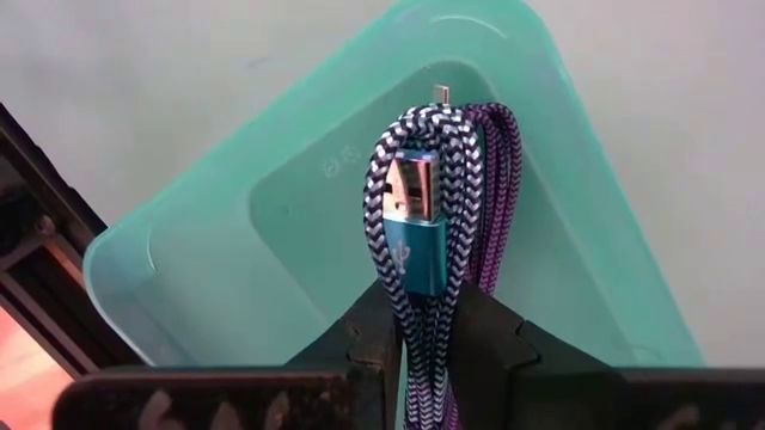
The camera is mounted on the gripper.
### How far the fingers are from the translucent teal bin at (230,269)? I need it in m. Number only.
0.105

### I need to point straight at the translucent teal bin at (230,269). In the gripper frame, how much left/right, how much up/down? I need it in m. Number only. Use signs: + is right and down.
-0.081, 0.027

